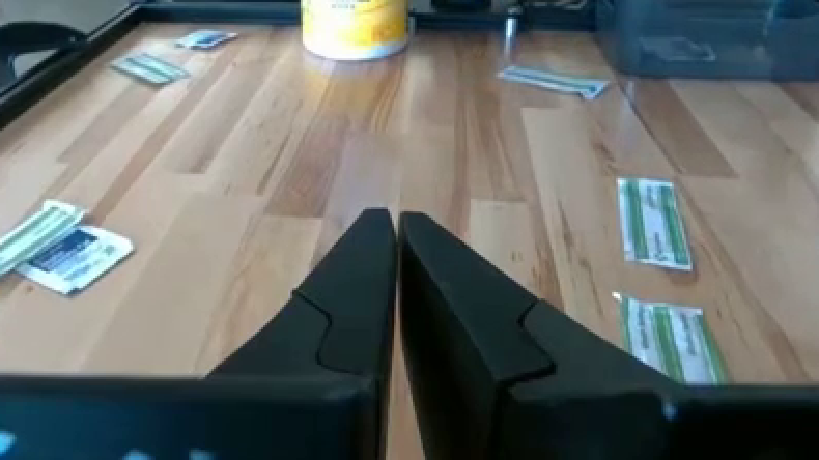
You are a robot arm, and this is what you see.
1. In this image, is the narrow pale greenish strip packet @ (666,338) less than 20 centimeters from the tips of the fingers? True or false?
False.
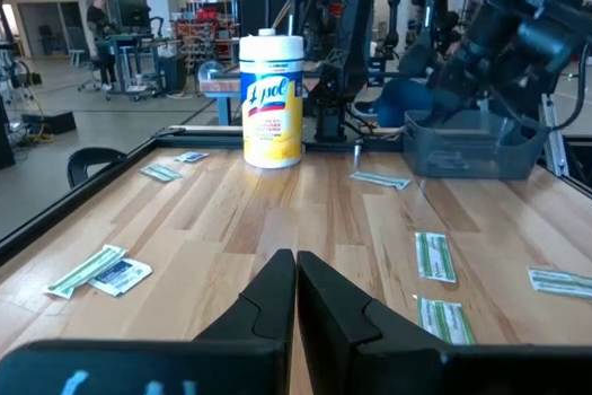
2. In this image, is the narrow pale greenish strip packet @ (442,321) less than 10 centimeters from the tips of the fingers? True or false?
False.
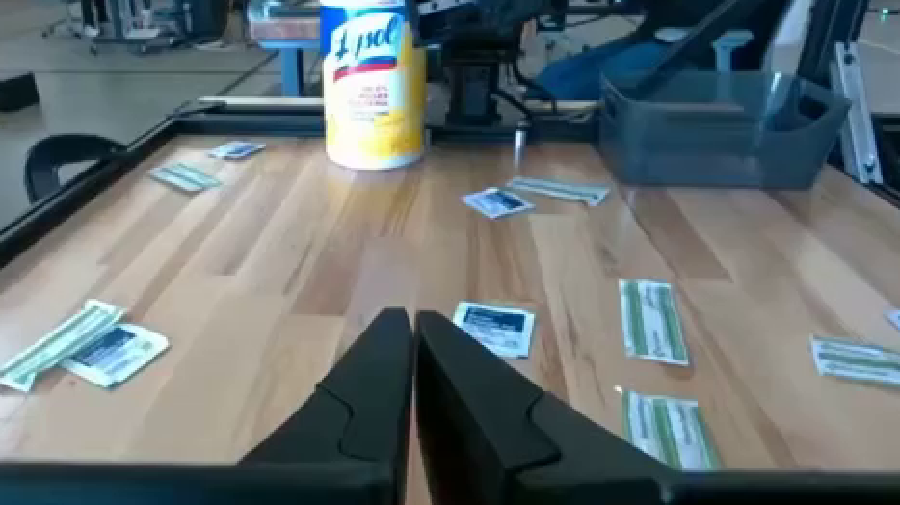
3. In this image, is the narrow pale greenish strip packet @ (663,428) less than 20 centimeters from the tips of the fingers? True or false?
False.
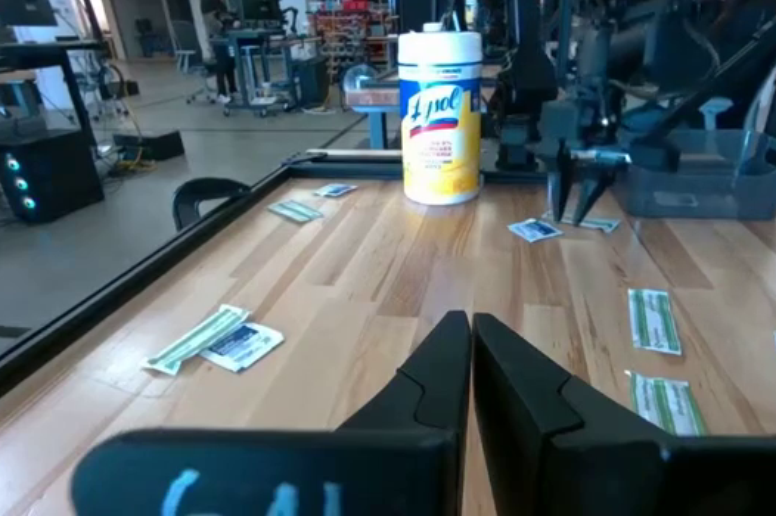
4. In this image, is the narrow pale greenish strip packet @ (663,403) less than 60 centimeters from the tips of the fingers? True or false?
True.
